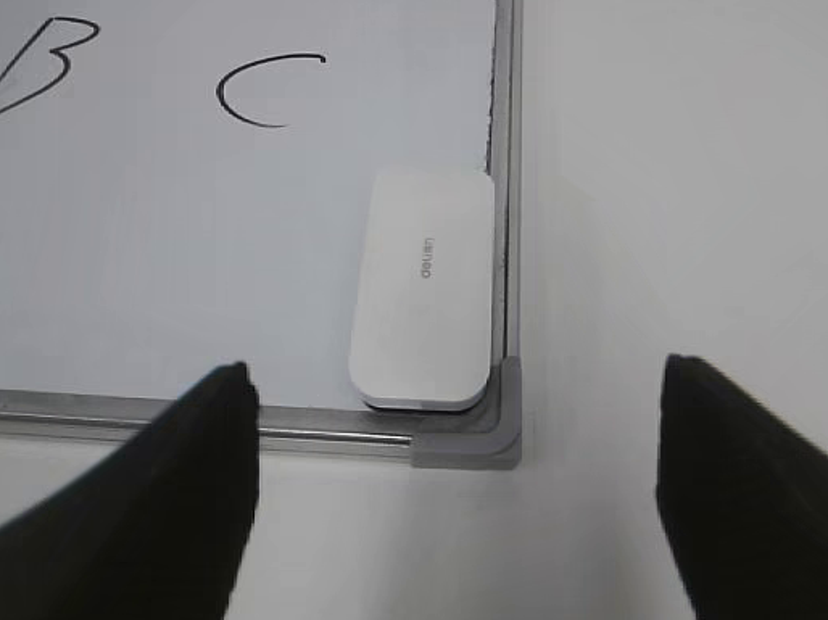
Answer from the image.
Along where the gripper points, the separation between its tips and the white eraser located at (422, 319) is 7.9 in.
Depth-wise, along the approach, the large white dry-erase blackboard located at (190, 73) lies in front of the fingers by 15.1 in.
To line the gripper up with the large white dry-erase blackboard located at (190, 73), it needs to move 6.0 in left.
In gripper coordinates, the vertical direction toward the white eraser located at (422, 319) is down.
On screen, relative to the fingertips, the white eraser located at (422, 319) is higher.
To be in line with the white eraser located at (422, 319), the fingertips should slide 0.4 in left.
